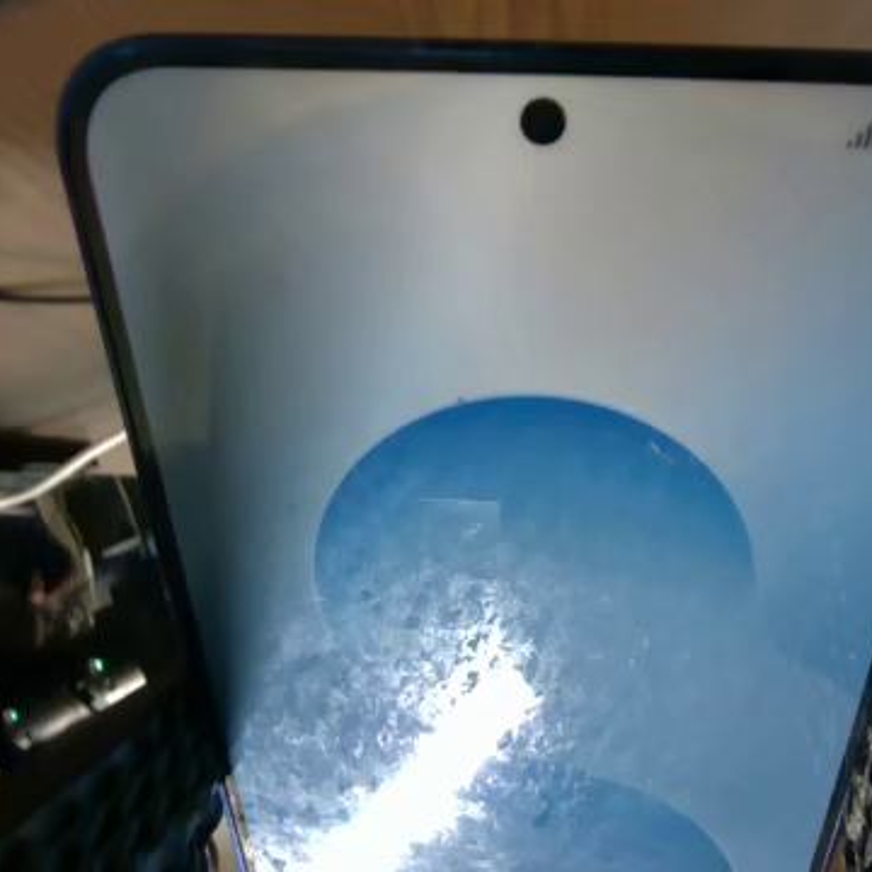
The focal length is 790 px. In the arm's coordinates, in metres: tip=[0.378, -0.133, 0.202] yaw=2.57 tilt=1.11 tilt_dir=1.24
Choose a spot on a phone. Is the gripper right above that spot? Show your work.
Phone: pixel (548, 301)
Where the gripper would land: (534, 715)
Gap right in the image ~ 0.019 m
Gap up in the image ~ 0.031 m
Image right, in the arm's axes = (cos(yaw), sin(yaw)) = (cos(2.57), sin(2.57)) = (-0.841, 0.541)
Image up, in the arm's axes = (-sin(yaw), cos(yaw)) = (-0.541, -0.841)
Move = gap right * image right + gap up * image up = 0.019 * (-0.841, 0.541) + 0.031 * (-0.541, -0.841) = (-0.033, -0.016) m
New position = tip + move = (0.378, -0.133) + (-0.033, -0.016) = (0.345, -0.149) m
Length of the move = sqrt((-0.033)**2 + (-0.016)**2) = 0.037 m
Lined up (within 0.02 m)? 0.037 >= 0.02, so no
